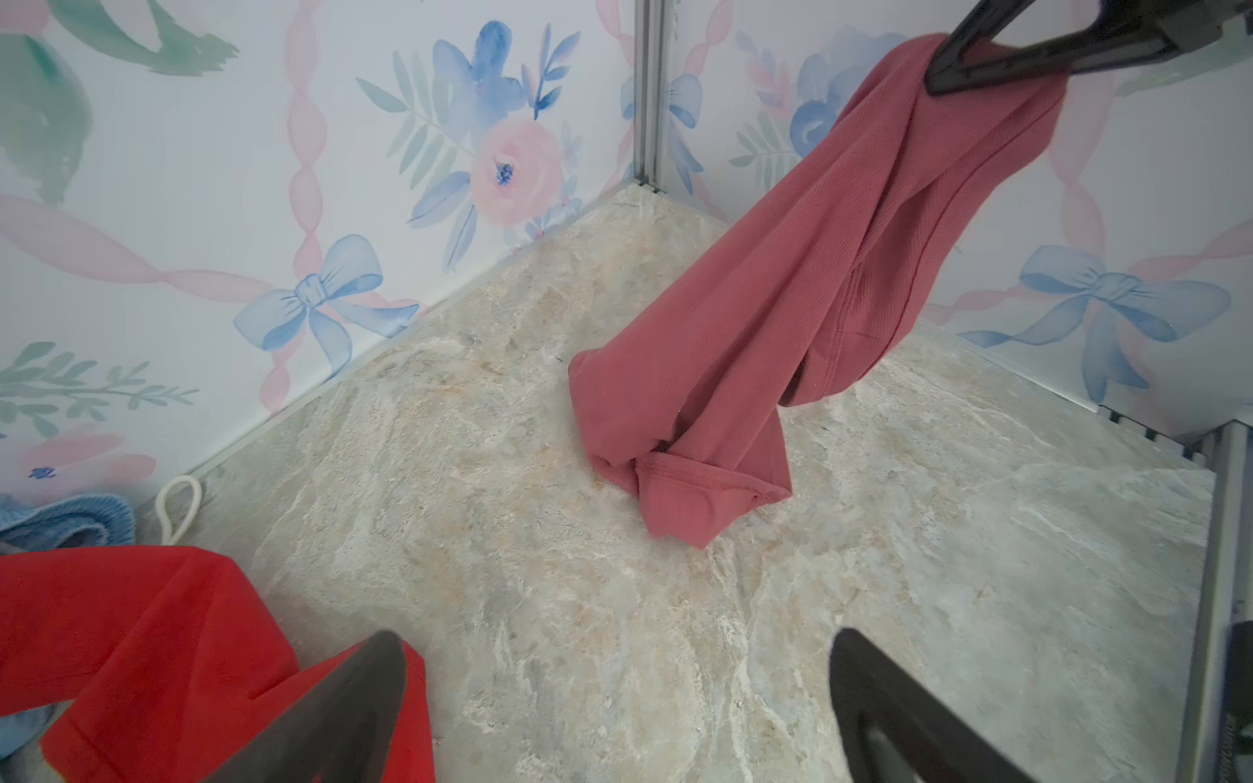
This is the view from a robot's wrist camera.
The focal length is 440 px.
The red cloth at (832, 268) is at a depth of 256 mm.
